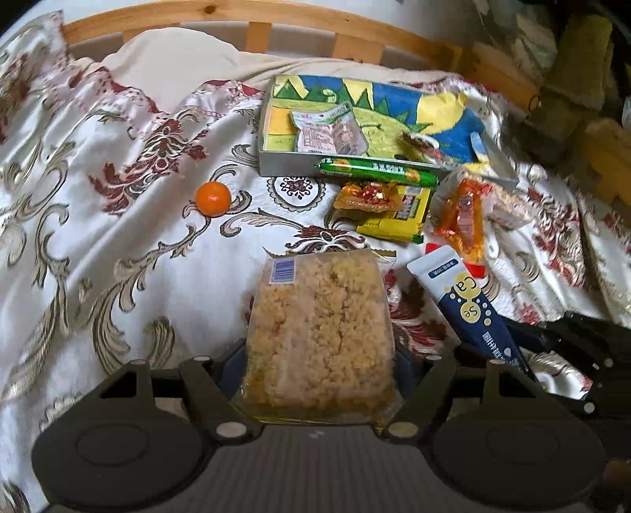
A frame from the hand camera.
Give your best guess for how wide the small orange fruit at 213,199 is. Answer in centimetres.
Maybe 3.4 cm.
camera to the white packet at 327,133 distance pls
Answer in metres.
The camera is 0.355 m from the white packet at 327,133.
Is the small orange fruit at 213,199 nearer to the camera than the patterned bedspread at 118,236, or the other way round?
Should be the patterned bedspread.
